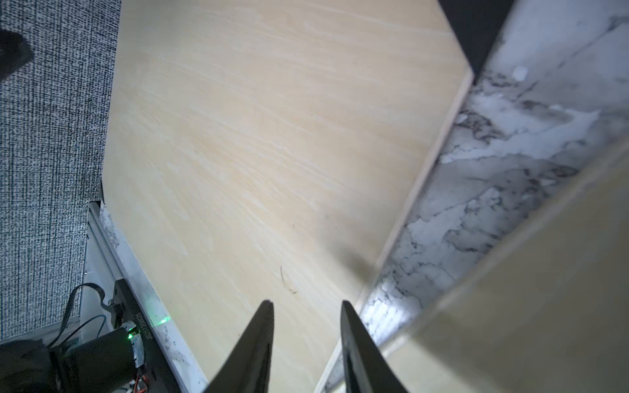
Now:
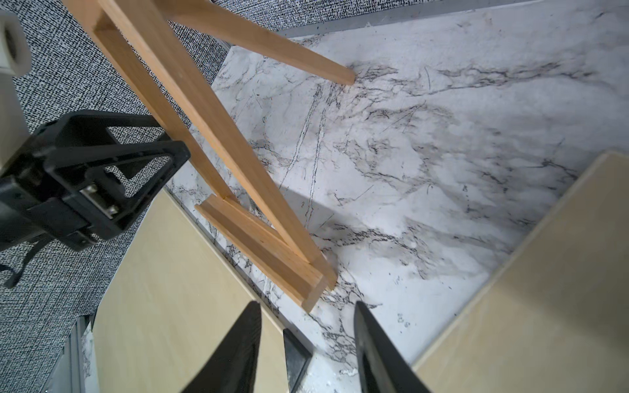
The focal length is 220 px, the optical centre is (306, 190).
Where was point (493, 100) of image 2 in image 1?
out of view
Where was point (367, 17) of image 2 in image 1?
out of view
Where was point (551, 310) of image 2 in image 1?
out of view
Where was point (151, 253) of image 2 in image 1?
[138, 84]
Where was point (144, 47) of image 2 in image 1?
out of view
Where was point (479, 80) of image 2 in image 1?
out of view
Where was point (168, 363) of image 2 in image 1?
[202, 182]
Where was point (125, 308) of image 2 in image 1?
[130, 161]
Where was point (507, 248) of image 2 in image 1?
out of view
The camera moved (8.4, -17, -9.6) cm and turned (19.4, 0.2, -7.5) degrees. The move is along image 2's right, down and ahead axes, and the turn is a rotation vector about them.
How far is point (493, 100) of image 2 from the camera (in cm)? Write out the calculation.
Match in image 1: out of view, so can't triangulate
Estimated depth ≈ 18.5 cm
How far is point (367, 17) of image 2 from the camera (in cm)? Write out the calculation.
Match in image 1: out of view, so can't triangulate
Estimated depth ≈ 30.3 cm
